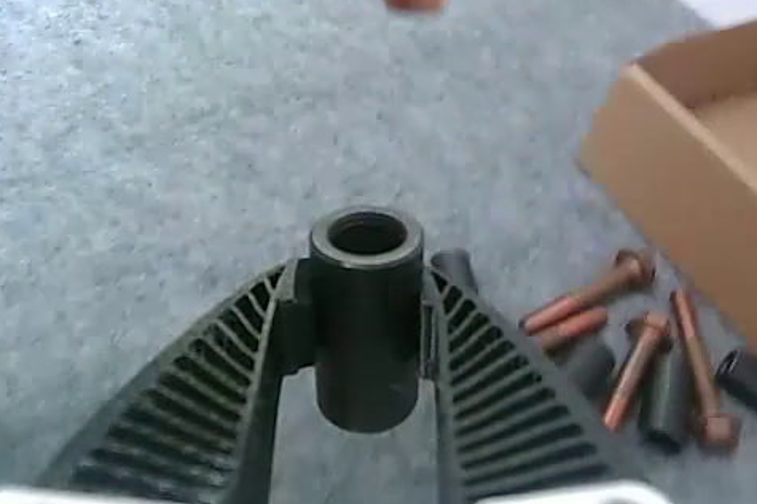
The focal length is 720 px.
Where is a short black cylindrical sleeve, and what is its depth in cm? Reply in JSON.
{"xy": [367, 334], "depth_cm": 12.4}
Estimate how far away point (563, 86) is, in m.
0.436
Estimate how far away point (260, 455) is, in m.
0.095
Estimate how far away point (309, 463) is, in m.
0.263
